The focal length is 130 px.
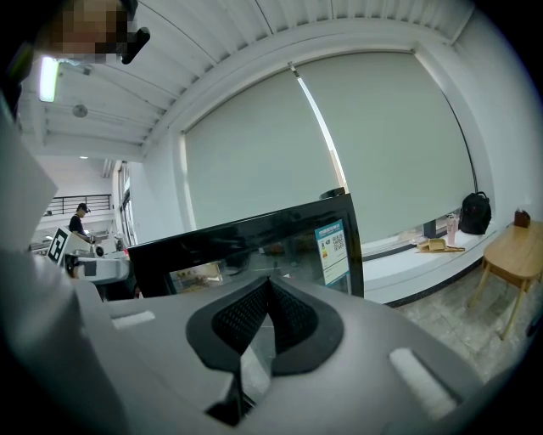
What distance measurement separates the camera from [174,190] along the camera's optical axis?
1.33m

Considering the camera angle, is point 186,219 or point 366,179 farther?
point 186,219

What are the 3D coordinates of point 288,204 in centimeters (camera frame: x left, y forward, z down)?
(-14.6, 109.6, -9.3)

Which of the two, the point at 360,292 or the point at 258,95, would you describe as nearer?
the point at 360,292

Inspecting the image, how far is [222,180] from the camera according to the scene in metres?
1.28

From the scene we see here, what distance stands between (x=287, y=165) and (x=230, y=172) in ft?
1.92

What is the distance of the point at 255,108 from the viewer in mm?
1080

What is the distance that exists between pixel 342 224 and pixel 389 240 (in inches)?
50.98

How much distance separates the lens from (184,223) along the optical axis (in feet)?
4.45

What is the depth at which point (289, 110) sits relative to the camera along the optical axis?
3.211 ft

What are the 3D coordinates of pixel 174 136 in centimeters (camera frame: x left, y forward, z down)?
(131.1, 133.2, -106.7)

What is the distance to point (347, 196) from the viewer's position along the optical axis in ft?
0.72

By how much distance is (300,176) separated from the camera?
1.03m

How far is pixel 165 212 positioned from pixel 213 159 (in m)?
1.00

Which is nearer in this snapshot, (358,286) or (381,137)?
(358,286)

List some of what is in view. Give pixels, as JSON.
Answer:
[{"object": "glossy door", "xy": [254, 247]}]

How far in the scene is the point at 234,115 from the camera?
116.5 cm

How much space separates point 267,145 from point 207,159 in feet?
2.45
